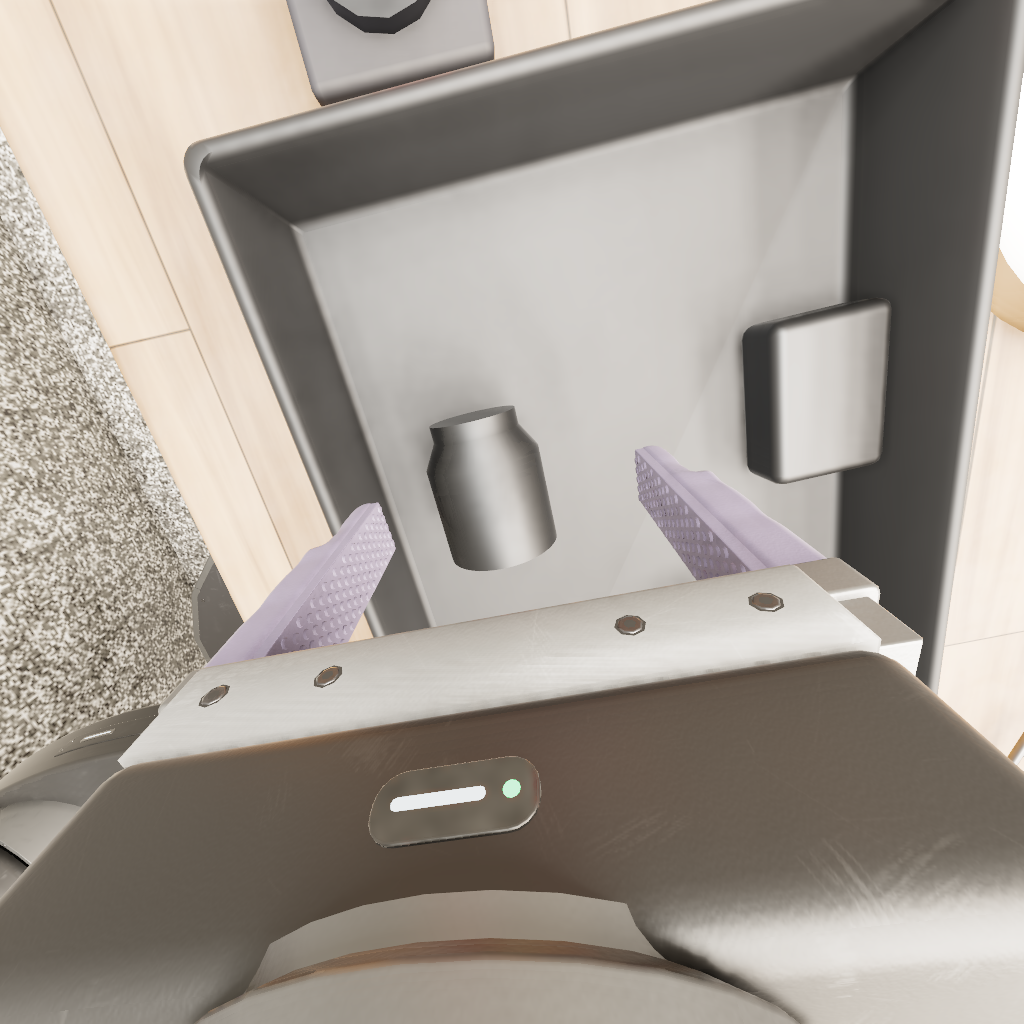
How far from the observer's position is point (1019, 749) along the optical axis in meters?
0.395

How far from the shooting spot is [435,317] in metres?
0.267

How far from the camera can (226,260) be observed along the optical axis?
18.2cm

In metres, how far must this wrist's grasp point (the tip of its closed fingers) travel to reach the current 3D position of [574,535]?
0.144

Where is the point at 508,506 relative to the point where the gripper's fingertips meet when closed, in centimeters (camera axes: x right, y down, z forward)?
(-0.1, 0.2, 5.2)

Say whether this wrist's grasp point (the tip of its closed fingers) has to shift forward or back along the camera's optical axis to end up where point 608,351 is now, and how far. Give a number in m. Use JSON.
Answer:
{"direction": "forward", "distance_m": 0.092}

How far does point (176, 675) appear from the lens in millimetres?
1074

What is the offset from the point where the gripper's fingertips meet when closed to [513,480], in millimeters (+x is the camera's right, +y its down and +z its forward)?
(2, -13, 49)

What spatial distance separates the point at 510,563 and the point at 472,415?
9.1 cm

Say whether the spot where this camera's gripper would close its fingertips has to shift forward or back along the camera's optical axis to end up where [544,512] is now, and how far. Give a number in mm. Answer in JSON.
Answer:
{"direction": "forward", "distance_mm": 69}

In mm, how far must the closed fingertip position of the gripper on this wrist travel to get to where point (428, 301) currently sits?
156

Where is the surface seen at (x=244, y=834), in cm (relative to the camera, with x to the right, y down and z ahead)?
(-3.0, 3.7, 4.9)

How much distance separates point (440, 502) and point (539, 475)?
6.0cm

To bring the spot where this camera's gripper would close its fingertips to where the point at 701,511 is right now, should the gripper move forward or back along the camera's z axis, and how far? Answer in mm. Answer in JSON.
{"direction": "back", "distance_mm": 68}

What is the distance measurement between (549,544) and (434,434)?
0.309 feet

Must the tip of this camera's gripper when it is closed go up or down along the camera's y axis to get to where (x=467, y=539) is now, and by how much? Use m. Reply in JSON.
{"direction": "down", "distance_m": 0.021}

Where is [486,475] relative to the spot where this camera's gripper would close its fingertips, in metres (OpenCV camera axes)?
(-0.013, -0.015, 0.044)

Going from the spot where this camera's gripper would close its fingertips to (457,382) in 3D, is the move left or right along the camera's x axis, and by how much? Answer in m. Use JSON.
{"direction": "left", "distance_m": 0.035}

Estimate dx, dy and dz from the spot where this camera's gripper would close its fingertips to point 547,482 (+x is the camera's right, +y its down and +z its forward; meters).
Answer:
(0.027, -0.016, 0.119)

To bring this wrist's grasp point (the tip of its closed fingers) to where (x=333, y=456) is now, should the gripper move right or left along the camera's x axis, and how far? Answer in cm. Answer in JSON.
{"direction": "left", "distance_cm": 9.6}
